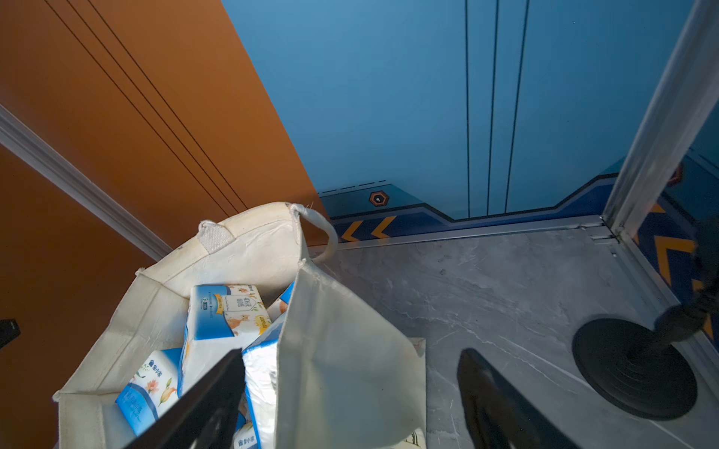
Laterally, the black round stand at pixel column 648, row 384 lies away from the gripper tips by 36.5 centimeters right.
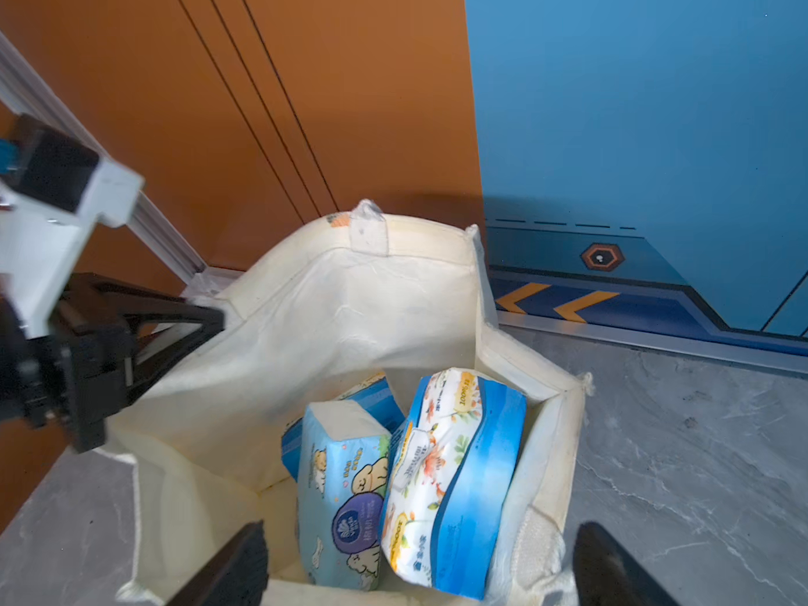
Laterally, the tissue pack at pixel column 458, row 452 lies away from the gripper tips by 2.3 centimeters right.
